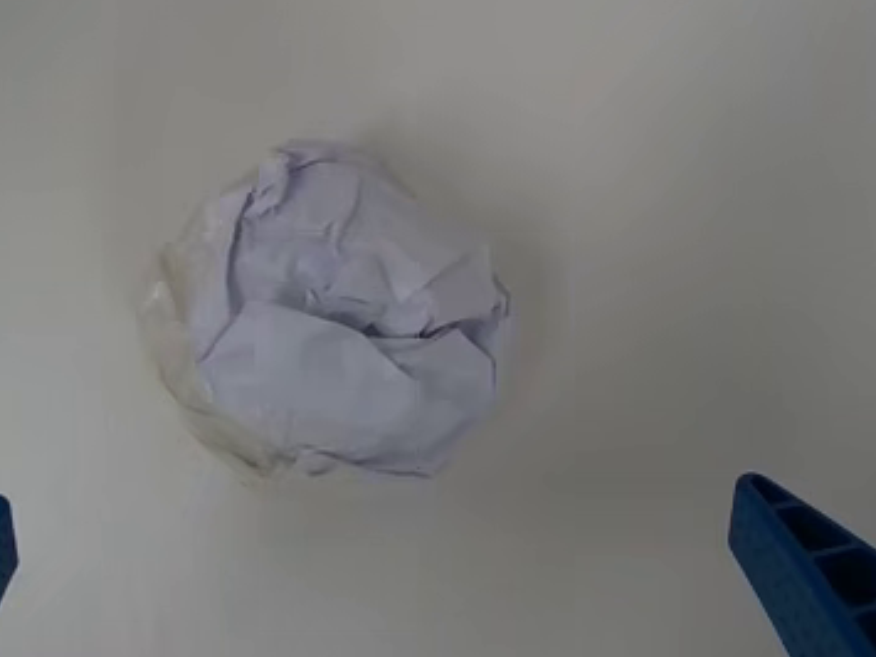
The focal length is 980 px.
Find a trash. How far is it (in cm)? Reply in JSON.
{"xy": [336, 307], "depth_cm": 16.6}
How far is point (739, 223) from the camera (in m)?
0.24
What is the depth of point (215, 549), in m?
0.23
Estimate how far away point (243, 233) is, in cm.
17.6
